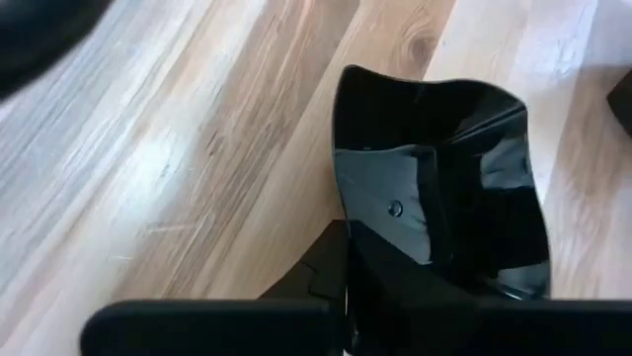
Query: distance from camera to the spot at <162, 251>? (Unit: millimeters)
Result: 117 mm
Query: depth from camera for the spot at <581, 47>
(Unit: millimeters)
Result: 193 mm
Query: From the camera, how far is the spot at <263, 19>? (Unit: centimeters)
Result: 14.0 cm
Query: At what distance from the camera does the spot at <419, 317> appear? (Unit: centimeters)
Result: 4.9 cm
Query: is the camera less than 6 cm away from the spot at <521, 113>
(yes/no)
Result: no
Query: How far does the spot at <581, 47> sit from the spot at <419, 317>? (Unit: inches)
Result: 9.0 in
